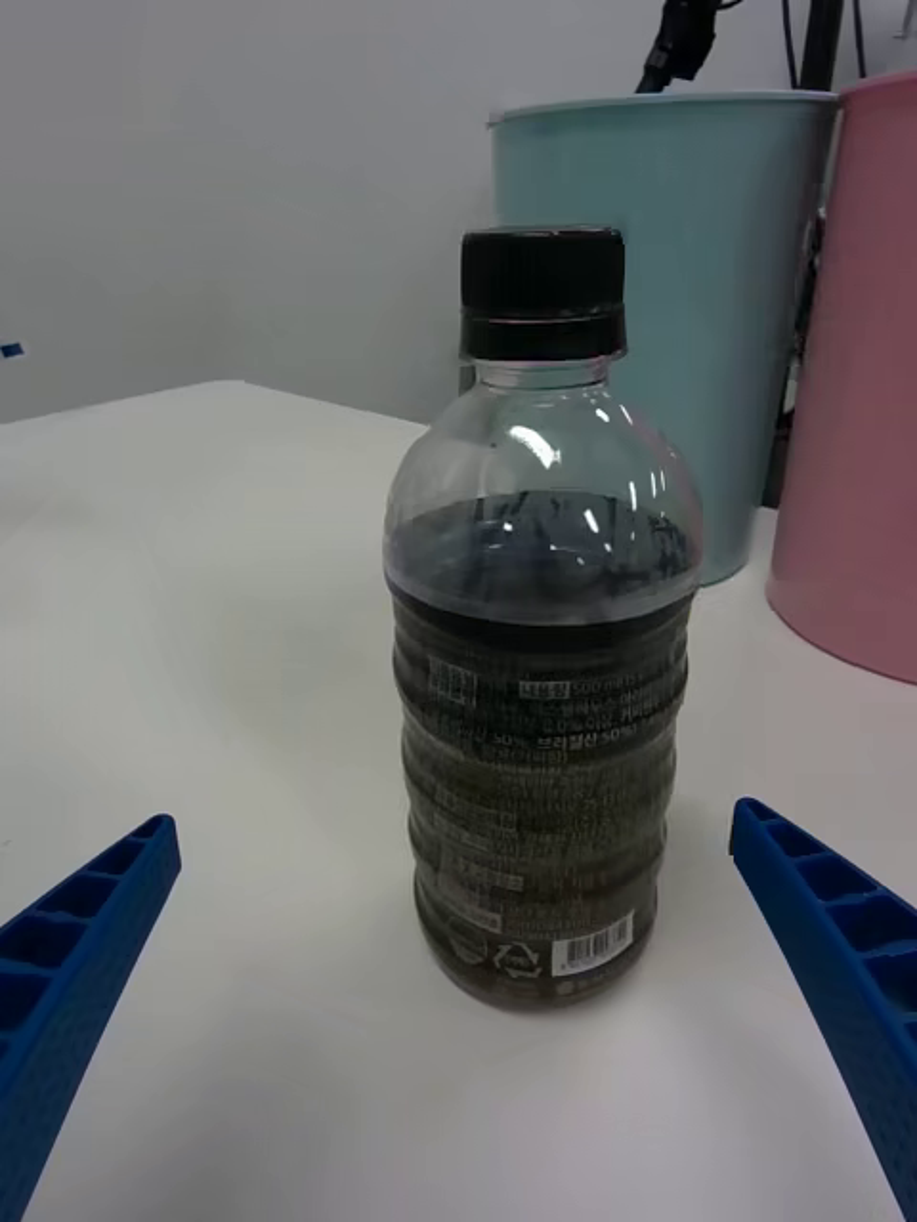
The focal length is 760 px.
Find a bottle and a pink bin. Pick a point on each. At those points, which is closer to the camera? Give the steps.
Bottle: at (543, 575), depth ≈ 13.5 cm
Pink bin: at (845, 554), depth ≈ 32.2 cm
Depths: 13.5 < 32.2
Closer to the camera: bottle
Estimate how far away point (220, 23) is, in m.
1.230
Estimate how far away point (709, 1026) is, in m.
0.192
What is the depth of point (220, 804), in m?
0.268
